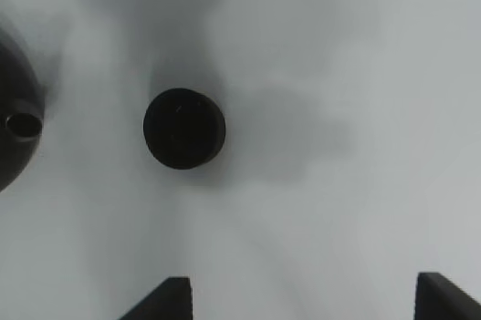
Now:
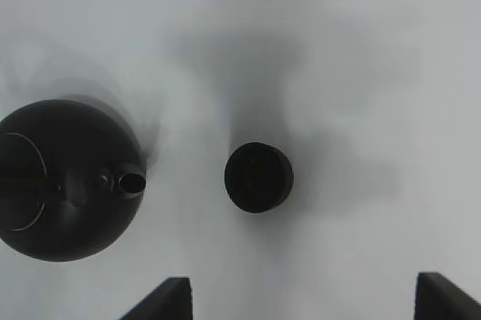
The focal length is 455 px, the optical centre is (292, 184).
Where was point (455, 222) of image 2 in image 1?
[395, 193]
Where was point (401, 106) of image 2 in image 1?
[350, 62]
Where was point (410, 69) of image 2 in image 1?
[363, 22]
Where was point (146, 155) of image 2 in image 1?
[44, 89]
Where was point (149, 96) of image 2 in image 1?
[49, 17]
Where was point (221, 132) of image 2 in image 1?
[140, 71]
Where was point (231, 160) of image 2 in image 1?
[152, 108]
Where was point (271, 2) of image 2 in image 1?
out of view
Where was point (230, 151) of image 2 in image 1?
[151, 97]
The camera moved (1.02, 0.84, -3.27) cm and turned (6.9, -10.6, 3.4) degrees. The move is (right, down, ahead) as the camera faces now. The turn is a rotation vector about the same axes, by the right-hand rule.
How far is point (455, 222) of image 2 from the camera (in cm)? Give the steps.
In image 1: (395, 193)
Lens distortion: small
Corrected for the turn = (395, 193) rotated by (-6.9, 10.6, -3.4) degrees = (492, 241)
Shift in x = 492 - 455 = 37 px
Pixels from centre = 492 - 292 = 200 px
Depth = (focal length × move right - pixels from centre × move ahead) / shift = (455 × 1.02 - 200 × (-3.27)) / 37 = (464.1 - (-654)) / 37 = 1118.1 / 37 = 30.2 cm
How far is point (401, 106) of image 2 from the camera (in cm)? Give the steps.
In image 1: (350, 62)
Lens distortion: small
Corrected for the turn = (350, 62) rotated by (-6.9, 10.6, -3.4) degrees = (430, 110)
Shift in x = 430 - 401 = 29 px
Pixels from centre = 430 - 292 = 138 px
Depth = (focal length × move right - pixels from centre × move ahead) / shift = (455 × 1.02 - 138 × (-3.27)) / 29 = (464.1 - (-451.26)) / 29 = 915.36 / 29 = 31.6 cm
